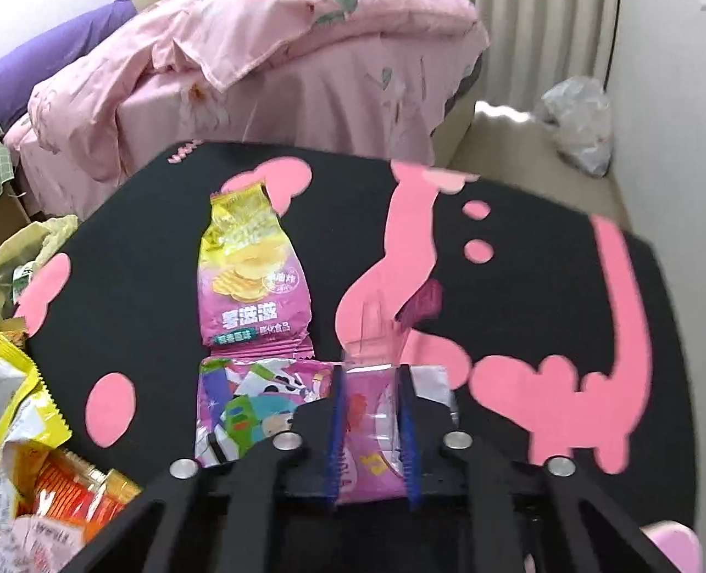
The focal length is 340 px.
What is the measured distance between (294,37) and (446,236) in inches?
10.12

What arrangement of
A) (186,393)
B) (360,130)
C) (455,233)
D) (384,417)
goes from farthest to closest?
(360,130), (455,233), (186,393), (384,417)

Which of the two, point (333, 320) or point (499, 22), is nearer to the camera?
point (333, 320)

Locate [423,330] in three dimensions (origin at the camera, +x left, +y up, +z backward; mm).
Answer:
(-38, -24, -178)

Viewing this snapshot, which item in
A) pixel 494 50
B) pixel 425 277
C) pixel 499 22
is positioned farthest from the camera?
pixel 494 50

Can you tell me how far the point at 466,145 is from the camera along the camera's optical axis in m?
1.36

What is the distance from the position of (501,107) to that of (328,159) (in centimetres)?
190.7

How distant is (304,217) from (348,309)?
0.09m

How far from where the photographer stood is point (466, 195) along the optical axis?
254mm

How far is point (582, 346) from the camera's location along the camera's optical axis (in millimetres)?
167

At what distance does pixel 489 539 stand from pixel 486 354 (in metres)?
0.13

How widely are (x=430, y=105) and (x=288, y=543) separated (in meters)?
0.70

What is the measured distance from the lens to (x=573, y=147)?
119.4 centimetres

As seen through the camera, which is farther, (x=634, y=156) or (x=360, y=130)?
(x=634, y=156)

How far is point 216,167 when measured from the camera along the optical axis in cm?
28.8

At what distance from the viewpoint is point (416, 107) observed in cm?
52.2

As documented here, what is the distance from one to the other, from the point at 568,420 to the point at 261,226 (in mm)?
209

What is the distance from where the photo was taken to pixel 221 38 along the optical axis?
25.2cm

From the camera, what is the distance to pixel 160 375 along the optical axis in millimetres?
160

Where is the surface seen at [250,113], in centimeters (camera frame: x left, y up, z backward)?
(11.6, 19.3, -33.4)

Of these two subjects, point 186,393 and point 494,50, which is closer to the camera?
point 186,393

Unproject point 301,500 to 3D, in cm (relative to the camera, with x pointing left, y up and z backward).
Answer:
(1.2, -4.8, -6.4)

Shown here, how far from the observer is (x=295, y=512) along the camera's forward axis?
66mm
